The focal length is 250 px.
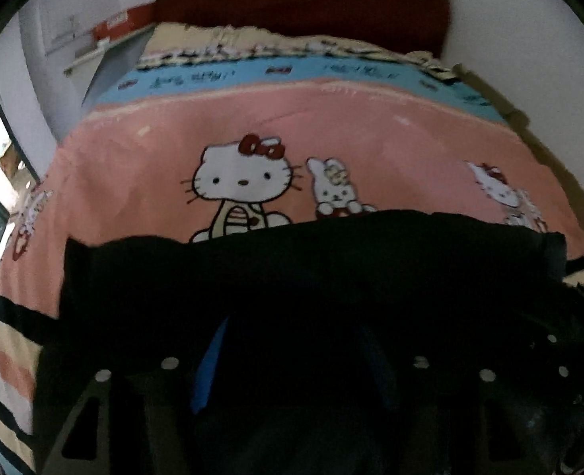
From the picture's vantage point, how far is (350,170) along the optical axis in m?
0.348

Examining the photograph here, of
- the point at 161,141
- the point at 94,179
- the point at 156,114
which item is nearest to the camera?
the point at 94,179

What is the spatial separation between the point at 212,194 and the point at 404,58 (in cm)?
104.6

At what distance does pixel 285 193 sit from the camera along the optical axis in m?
0.307

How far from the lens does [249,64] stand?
60.6 cm

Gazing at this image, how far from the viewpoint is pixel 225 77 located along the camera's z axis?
1.819 feet

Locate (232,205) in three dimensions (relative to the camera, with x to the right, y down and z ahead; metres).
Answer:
(-0.070, -0.038, 0.282)

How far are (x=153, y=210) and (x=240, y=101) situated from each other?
317 mm

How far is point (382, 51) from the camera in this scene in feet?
2.497

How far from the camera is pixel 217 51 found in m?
0.680

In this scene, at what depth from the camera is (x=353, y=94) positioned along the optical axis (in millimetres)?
510

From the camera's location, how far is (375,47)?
0.781 metres

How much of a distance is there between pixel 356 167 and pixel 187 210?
0.246 meters

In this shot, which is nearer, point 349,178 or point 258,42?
point 349,178

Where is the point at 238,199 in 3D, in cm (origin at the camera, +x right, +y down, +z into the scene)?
(-6.5, -4.6, 28.9)

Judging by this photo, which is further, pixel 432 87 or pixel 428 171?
pixel 432 87

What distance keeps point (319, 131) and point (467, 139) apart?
43.7 centimetres

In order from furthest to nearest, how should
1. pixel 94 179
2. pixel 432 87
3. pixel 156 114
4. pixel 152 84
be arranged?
pixel 432 87 → pixel 152 84 → pixel 156 114 → pixel 94 179

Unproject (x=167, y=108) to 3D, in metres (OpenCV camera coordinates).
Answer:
(-0.274, -0.288, 0.434)

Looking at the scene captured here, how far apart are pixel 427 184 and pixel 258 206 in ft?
0.899

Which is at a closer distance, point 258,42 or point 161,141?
point 161,141

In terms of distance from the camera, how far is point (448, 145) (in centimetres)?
44.8

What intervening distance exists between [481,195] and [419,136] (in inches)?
7.04
